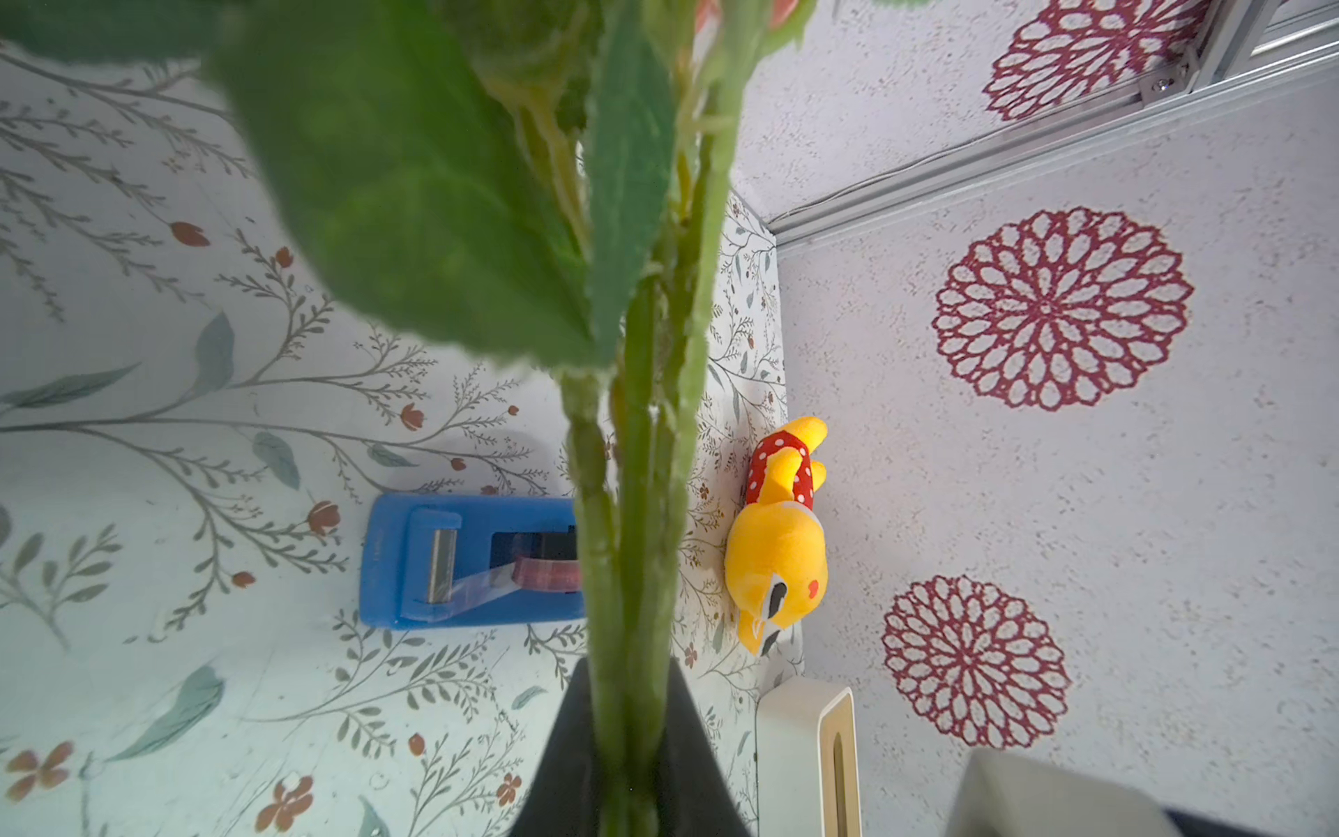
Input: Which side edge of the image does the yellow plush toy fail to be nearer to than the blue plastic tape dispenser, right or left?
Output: left
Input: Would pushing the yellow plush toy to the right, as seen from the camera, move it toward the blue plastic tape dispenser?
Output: no
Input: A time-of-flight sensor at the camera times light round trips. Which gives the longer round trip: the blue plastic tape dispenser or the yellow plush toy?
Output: the yellow plush toy
